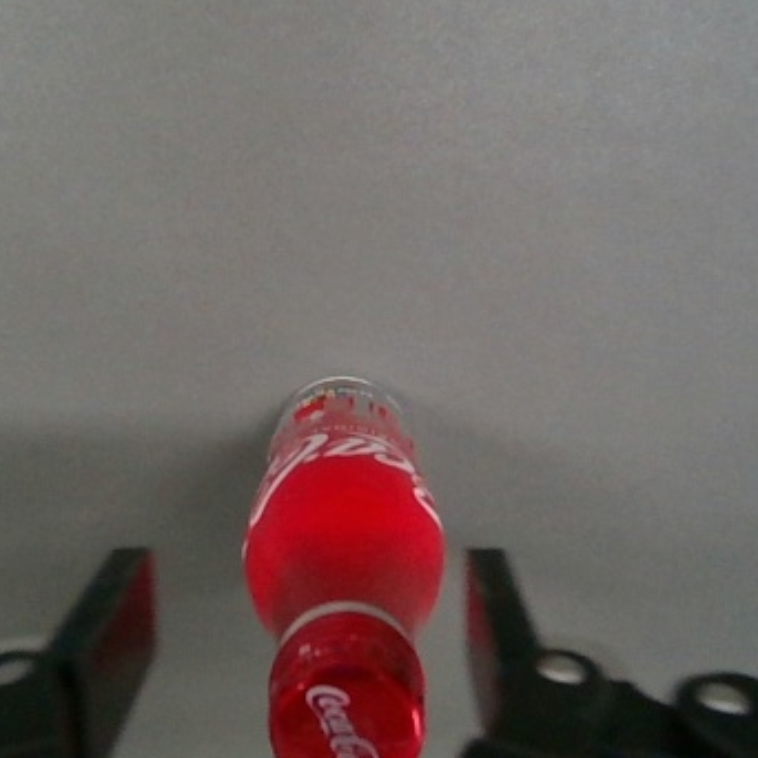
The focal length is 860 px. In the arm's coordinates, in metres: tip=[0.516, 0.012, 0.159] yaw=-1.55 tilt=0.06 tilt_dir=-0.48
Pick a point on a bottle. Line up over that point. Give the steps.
Bottle: at (342, 528)
Going straight down, the gripper lands at: (304, 519)
Offset right in the image ≈ 0.009 m
Offset up in the image ≈ -0.001 m
Image right, in the arm's axes = (cos(yaw), sin(yaw)) = (cos(-1.55), sin(-1.55)) = (0.021, -1.000)
Image up, in the arm's axes = (-sin(yaw), cos(yaw)) = (1.000, 0.021)
Move = offset right × image right + offset up × image up = 0.009 × (0.021, -1.000) + (-0.001) × (1.000, 0.021) = (-0.001, -0.009) m
New position = tip + move = (0.516, 0.012) + (-0.001, -0.009) = (0.515, 0.003) m
Length of the move = √((-0.001)² + (-0.009)²) = 0.009 m
Lined up before the move (within 0.02 m)? 0.009 < 0.02, so yes
